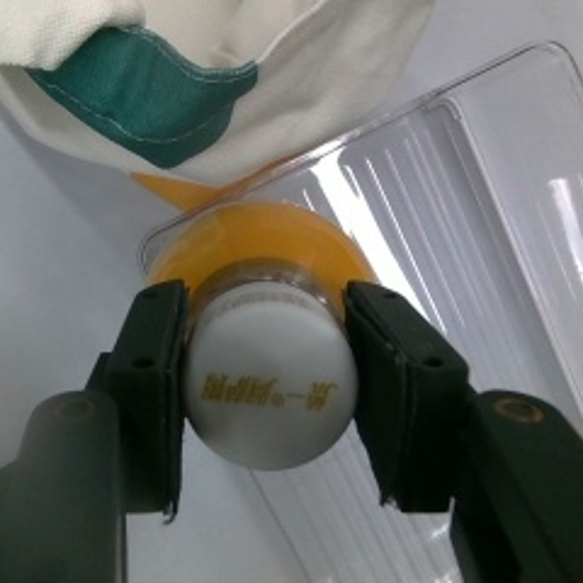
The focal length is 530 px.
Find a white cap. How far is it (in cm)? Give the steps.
Pixel: (268, 389)
Opposite edges: (269, 282), (269, 467)
Apparent span = 467 - 282 = 185 px
True span ≈ 3.1 cm
Distance from the camera = focal length * true span / apparent span = 530 * 3.1 / 185 = 8.9 cm
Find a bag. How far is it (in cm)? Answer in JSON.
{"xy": [166, 88], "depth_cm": 12.7}
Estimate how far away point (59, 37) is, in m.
0.12
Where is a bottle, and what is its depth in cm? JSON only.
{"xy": [265, 261], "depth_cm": 11.1}
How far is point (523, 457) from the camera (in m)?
0.06
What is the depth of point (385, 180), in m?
0.25
